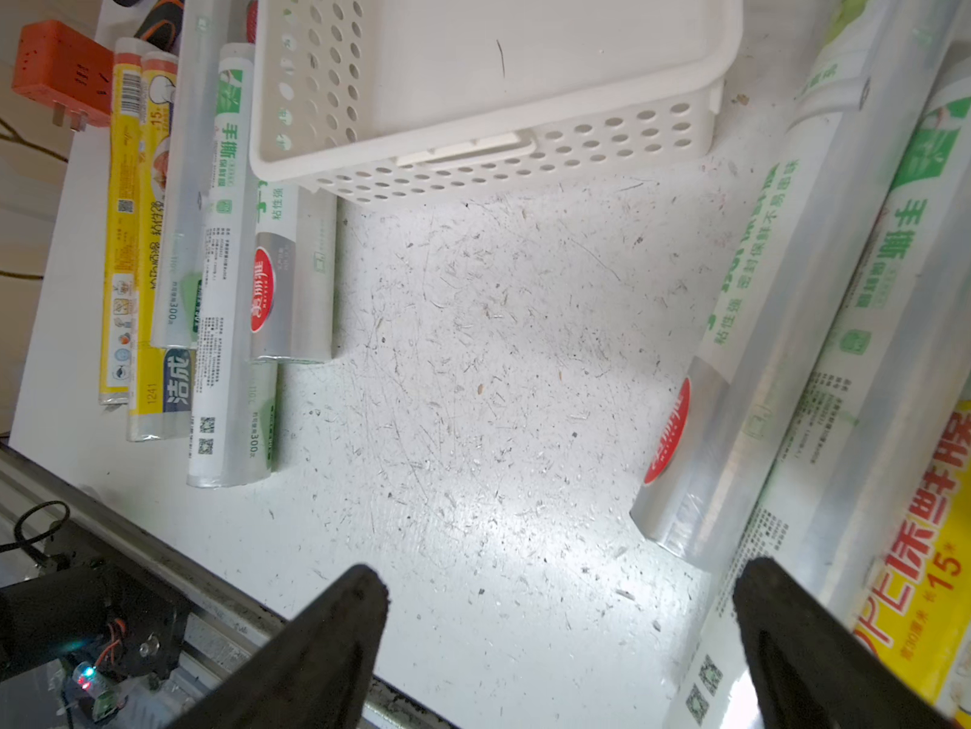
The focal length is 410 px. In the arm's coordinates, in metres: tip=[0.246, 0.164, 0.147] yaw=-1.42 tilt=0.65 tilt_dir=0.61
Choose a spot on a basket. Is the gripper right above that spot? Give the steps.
Basket: at (416, 99)
Spot straight below the gripper: (636, 489)
Gap right in the picture: about -0.149 m
Gap up in the picture: about 0.243 m
Picture right, in the arm's axes = (cos(yaw), sin(yaw)) = (cos(-1.42), sin(-1.42)) = (0.150, -0.989)
Picture up, in the arm's axes = (-sin(yaw), cos(yaw)) = (0.989, 0.150)
Move = gap right * picture right + gap up * picture up = -0.149 * (0.150, -0.989) + 0.243 * (0.989, 0.150) = (0.218, 0.184) m
Goal = tip + move = (0.246, 0.164) + (0.218, 0.184) = (0.464, 0.348) m
Distance to move = sqrt(0.218^2 + 0.184^2) = 0.285 m
Lined up (within 0.02 m)? 0.285 >= 0.02, so no
